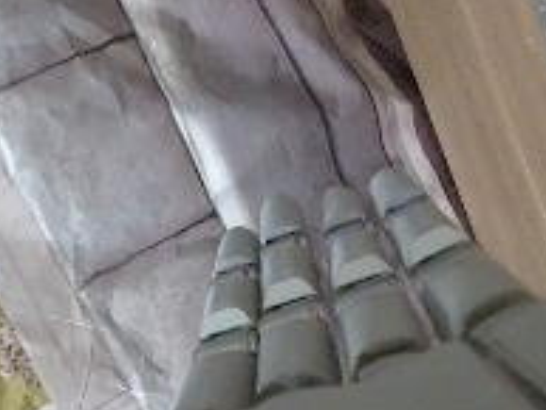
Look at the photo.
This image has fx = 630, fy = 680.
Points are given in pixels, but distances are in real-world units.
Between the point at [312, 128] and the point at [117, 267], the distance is 213 mm.
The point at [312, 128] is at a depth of 579 mm.
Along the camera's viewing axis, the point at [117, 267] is 575 mm out.
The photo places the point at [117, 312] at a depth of 569 mm.
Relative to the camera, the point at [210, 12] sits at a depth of 594 mm.
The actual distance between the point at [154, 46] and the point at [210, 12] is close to 60 mm.
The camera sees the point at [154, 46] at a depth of 585 mm.
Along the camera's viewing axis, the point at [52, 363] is 542 mm out.
